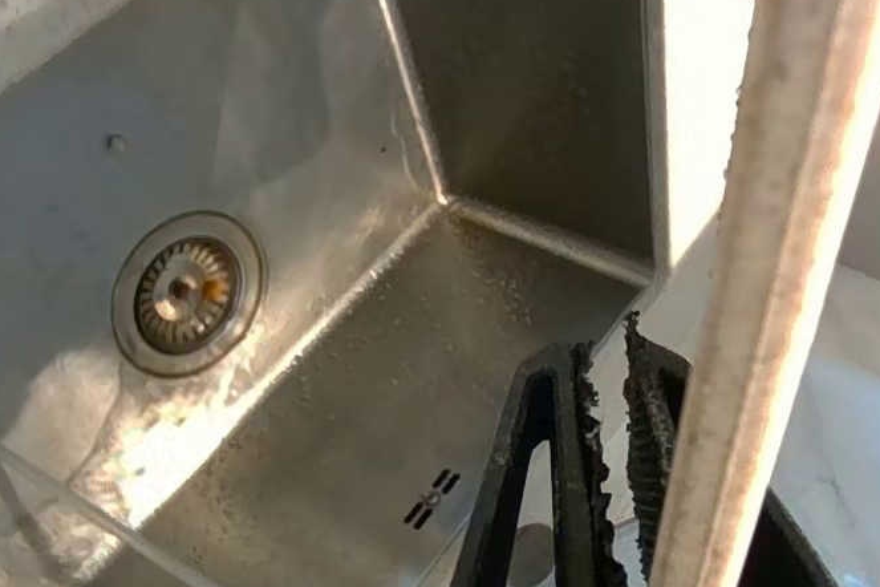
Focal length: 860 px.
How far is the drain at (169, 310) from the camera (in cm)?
56.8
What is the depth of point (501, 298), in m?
0.685
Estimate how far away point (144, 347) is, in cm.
55.4
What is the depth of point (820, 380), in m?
0.726
